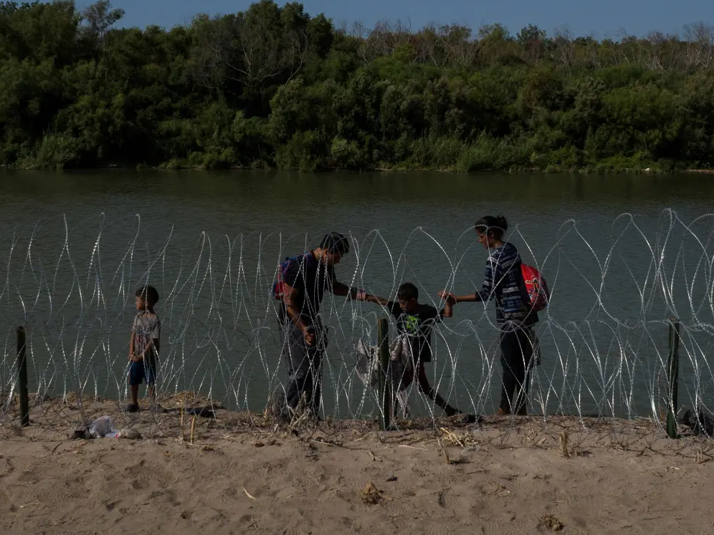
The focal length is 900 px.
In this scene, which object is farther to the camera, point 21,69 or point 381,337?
point 21,69

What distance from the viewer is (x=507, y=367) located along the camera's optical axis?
252 inches

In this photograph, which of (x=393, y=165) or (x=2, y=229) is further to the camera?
(x=393, y=165)

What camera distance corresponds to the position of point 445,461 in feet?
17.6

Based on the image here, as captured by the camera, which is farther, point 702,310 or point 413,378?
point 702,310

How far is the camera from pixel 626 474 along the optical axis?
5.19 meters

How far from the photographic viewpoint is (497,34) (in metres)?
65.0

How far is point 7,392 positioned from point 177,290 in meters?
4.85

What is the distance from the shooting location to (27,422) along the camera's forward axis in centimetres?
611

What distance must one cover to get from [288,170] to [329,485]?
3817 centimetres

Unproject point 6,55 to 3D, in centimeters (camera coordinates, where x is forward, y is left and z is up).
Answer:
(4916, 1902, 1151)

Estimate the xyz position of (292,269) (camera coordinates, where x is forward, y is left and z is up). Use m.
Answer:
(6.01, 0.43, -0.01)

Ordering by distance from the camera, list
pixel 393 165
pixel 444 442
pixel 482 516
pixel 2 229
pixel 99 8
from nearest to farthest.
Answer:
pixel 482 516 < pixel 444 442 < pixel 2 229 < pixel 393 165 < pixel 99 8

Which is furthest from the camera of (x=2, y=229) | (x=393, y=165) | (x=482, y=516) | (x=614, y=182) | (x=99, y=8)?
(x=99, y=8)

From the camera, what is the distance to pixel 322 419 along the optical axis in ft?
21.4

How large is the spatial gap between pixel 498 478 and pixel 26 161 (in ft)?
134

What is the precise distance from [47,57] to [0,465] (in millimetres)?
48058

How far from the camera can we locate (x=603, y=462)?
211 inches

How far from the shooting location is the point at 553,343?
958cm

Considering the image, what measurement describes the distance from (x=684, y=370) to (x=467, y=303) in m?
3.06

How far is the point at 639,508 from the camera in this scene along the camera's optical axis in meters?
4.79

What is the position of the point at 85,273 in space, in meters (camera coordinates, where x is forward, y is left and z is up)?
(13.41, 4.02, -0.10)

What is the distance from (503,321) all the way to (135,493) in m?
2.79
